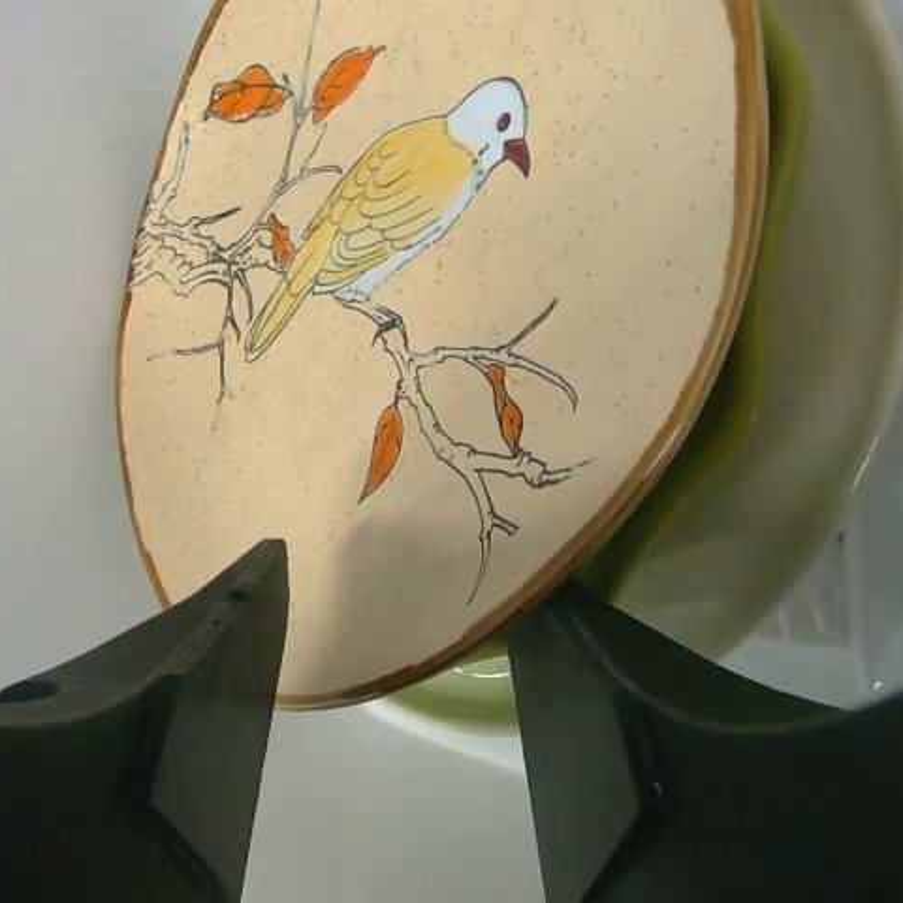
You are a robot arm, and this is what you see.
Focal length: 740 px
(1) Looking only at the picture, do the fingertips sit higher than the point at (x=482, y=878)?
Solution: Yes.
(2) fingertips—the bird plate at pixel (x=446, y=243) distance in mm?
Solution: roughly 61 mm
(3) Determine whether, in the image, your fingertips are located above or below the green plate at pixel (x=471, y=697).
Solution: In the image, the fingertips are above the green plate at pixel (x=471, y=697).
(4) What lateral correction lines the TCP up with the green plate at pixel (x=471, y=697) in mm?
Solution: Estimate: 18 mm right.
